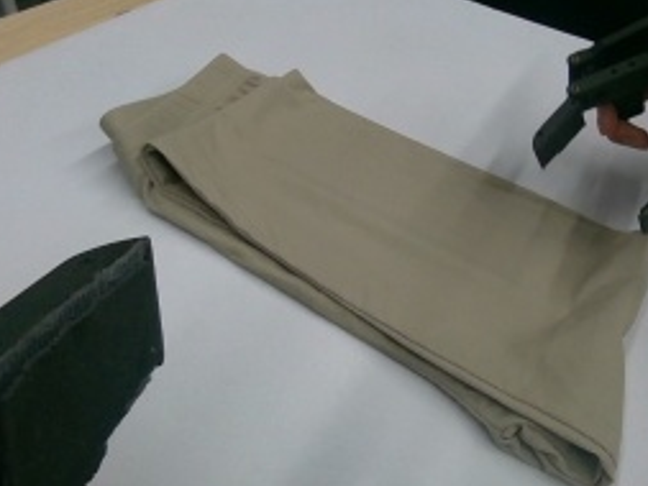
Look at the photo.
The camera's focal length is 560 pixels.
1. Could you estimate how far the spot at (300, 384) is from the camera? Use a full sentence.
From the look of it, the spot at (300, 384) is 26.7 cm from the camera.
2. i need the depth for the spot at (244, 44)
Use a full sentence.
The camera is separated from the spot at (244, 44) by 47.9 cm.
3. Which one is more in the foreground, the spot at (429, 308) or the spot at (131, 26)? Use a full sentence.
Depth-wise, of the spot at (429, 308) and the spot at (131, 26), the nearer is the spot at (429, 308).
